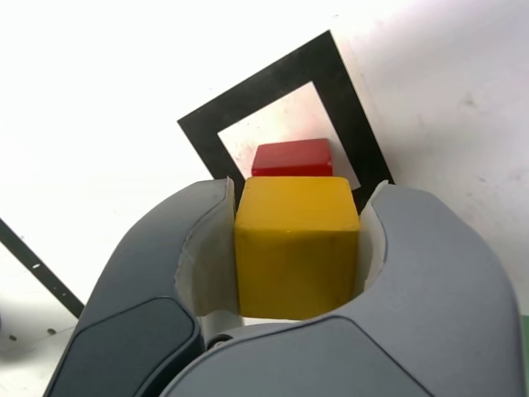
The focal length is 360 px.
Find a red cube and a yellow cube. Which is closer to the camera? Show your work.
Red cube: at (292, 159), depth ≈ 18.2 cm
Yellow cube: at (296, 245), depth ≈ 11.0 cm
Compare the depths: 11.0 < 18.2
Answer: yellow cube
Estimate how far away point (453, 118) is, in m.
0.190
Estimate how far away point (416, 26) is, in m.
0.171
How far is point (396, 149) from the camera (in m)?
0.202
